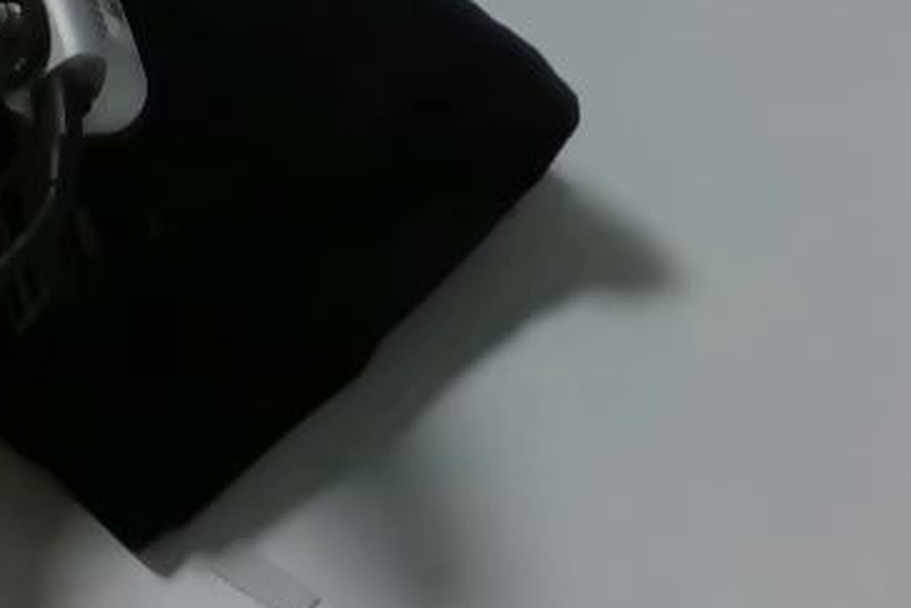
From the fingertips, the distance to the folded black short sleeve seen at (319, 178) comes to thirty-one centimetres.
